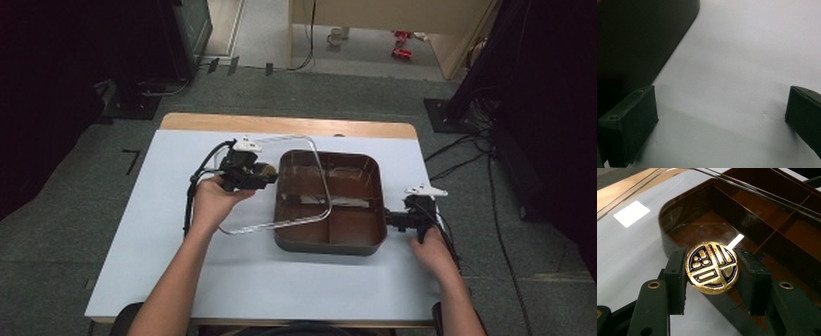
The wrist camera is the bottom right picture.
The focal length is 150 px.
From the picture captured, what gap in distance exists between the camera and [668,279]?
0.239ft

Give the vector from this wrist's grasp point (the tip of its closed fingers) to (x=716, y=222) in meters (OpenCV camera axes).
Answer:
(0.012, -0.062, 0.168)

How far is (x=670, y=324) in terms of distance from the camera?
0.608ft

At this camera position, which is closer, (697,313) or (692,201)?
(697,313)

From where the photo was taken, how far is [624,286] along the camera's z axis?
20.0cm

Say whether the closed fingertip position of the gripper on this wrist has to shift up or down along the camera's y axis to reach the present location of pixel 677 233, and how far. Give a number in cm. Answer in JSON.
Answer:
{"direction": "up", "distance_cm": 3.9}

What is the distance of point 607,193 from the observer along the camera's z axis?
31.8 cm

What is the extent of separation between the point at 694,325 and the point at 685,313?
0.02 m

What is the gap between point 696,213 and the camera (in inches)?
10.80

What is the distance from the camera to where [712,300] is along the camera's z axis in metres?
0.20

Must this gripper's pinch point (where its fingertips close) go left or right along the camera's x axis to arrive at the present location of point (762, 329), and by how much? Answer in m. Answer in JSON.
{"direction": "right", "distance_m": 0.049}

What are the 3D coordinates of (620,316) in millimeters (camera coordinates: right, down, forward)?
(-38, 28, 61)

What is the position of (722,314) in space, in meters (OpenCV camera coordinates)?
(0.017, 0.083, 0.202)

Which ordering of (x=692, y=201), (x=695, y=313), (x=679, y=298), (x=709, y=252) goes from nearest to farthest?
1. (x=679, y=298)
2. (x=709, y=252)
3. (x=695, y=313)
4. (x=692, y=201)

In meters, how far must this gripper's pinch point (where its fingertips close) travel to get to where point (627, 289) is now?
0.15

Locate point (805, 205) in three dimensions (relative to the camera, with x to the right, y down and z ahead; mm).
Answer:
(182, -88, 301)

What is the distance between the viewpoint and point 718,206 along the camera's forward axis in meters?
0.28

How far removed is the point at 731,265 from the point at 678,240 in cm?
16.9

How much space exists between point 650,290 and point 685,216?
0.21 metres

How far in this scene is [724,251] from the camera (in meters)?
0.10

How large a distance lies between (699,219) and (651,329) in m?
0.25

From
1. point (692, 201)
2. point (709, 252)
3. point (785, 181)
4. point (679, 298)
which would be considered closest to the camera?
point (679, 298)

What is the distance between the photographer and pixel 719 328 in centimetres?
19.3

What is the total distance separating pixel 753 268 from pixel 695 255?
0.04m

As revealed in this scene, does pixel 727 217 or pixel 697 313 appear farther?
pixel 727 217

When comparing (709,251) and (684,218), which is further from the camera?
(684,218)

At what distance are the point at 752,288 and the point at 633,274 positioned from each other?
0.19m
